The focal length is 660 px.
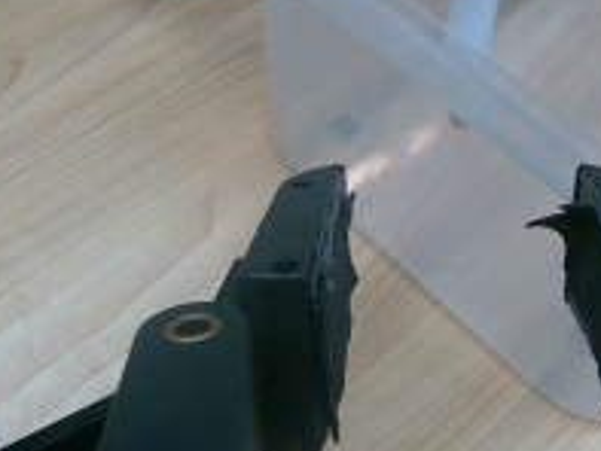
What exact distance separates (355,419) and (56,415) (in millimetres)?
86

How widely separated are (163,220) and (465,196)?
10.9 cm

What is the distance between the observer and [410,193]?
0.199 meters

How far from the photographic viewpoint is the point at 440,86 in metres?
0.147

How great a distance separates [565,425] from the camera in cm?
19.9

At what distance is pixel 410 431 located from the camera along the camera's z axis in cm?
19.9

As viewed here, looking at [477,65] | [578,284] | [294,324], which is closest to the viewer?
[294,324]

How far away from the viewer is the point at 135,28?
28.6 centimetres

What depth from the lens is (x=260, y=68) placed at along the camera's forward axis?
27.6 centimetres

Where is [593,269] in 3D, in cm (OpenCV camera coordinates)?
(4.4, 0.7, 9.3)

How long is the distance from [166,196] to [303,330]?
0.563 feet

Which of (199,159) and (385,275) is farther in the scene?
(199,159)

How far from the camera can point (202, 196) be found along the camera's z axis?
0.244 meters

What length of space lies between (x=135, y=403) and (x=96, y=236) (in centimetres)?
17.7

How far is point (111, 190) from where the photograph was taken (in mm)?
244

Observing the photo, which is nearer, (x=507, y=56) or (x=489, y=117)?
(x=489, y=117)

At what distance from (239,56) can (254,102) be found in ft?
0.082

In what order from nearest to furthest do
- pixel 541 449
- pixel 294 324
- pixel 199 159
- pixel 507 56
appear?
1. pixel 294 324
2. pixel 541 449
3. pixel 199 159
4. pixel 507 56

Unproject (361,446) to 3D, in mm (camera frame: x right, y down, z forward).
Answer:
(19, 66, 197)

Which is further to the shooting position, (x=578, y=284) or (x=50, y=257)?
(x=50, y=257)

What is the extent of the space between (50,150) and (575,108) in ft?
0.676

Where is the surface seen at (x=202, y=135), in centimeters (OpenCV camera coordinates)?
(-3.5, -3.4, 25.8)

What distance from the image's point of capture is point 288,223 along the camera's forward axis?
93 millimetres
